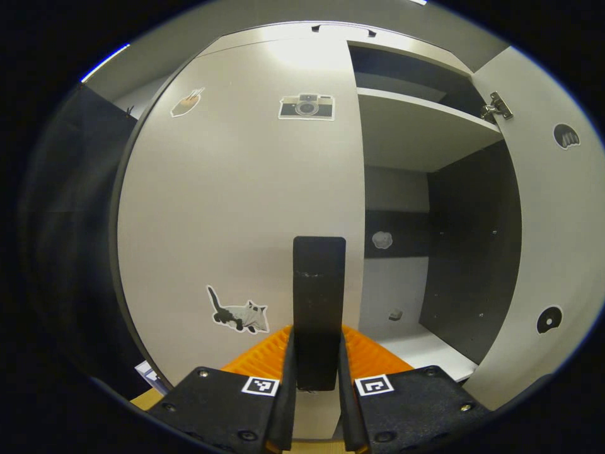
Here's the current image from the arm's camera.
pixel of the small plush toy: Not in view.
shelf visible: True.
